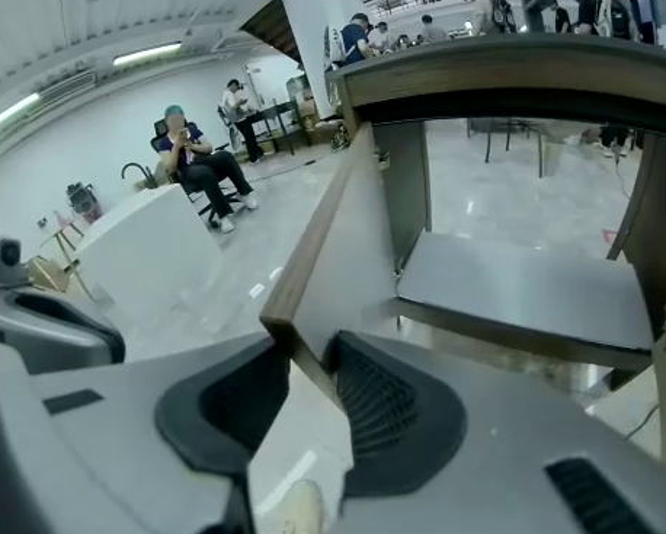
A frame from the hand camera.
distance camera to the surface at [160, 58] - 219.9 cm
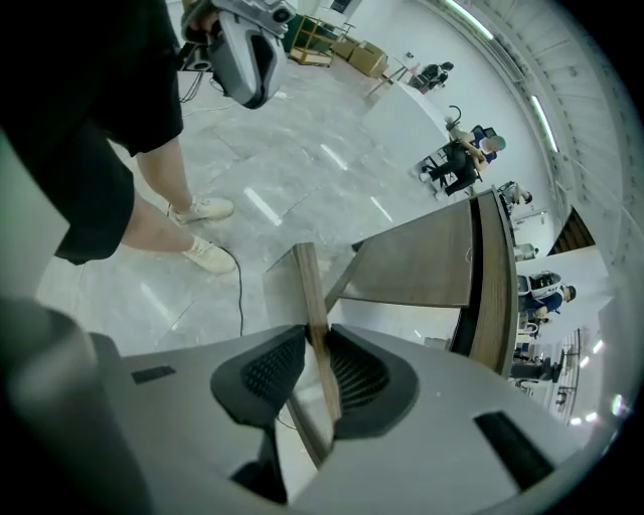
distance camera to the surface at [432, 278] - 31.5 cm
